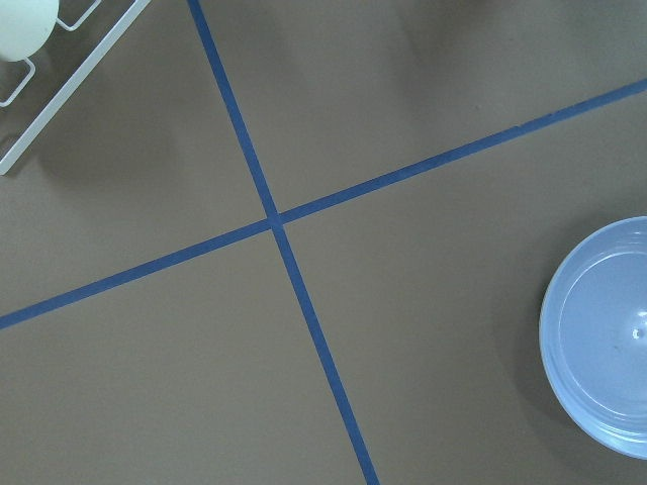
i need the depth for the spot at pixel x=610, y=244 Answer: approx. 15.9 inches
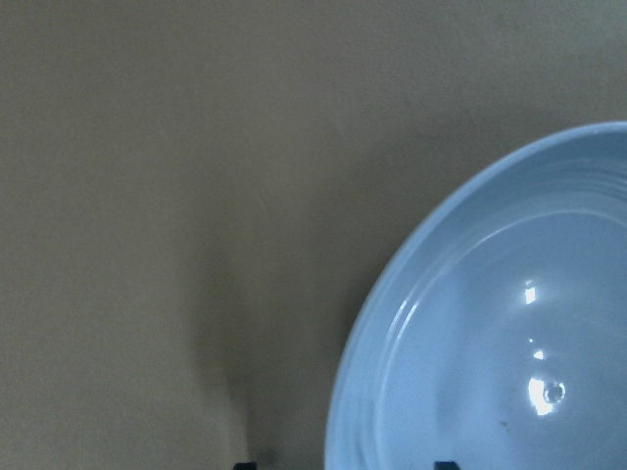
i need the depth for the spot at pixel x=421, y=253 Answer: approx. 6.1 inches
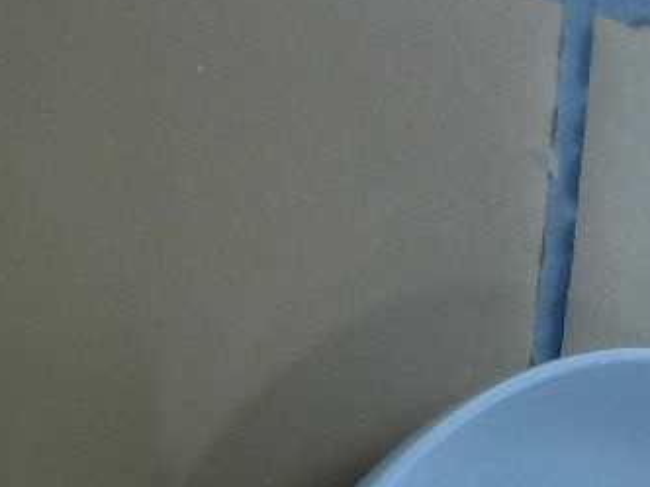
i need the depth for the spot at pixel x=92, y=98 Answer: approx. 6.9 inches
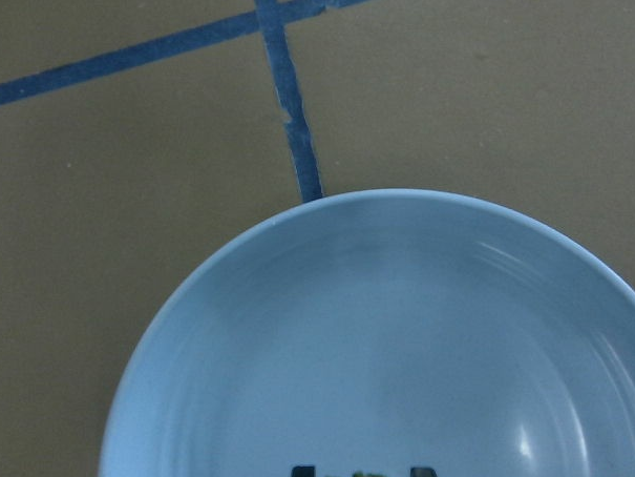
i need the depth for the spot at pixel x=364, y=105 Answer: approx. 7.7 inches
